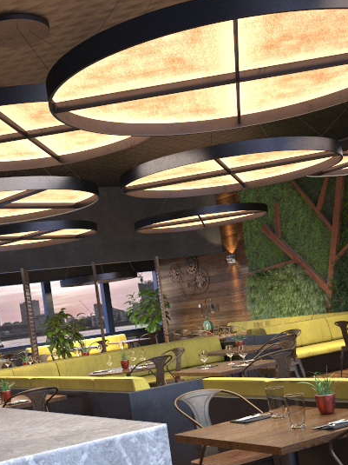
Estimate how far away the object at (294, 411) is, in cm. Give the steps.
Edges: (293, 393), (297, 429)
True size ≈ 18.9 cm
Apparent size = √((297 − 293)² + (429 − 393)²) = 36 px
Focal length ≈ 770 px
Distance = focal length × true size / apparent size = 770 × 18.9 / 36 = 404.2 cm
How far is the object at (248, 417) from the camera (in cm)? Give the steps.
Edges: (231, 422), (270, 413)
True size ≈ 23.3 cm
Apparent size = √((270 − 231)² + (422 − 413)²) = 40 px
Distance = focal length × true size / apparent size = 770 × 23.3 / 40 = 448.5 cm
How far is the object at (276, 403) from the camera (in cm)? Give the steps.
Edges: (273, 385), (277, 418)
True size ≈ 18.8 cm
Apparent size = √((277 − 273)² + (418 − 385)²) = 33 px
Distance = focal length × true size / apparent size = 770 × 18.8 / 33 = 438.7 cm
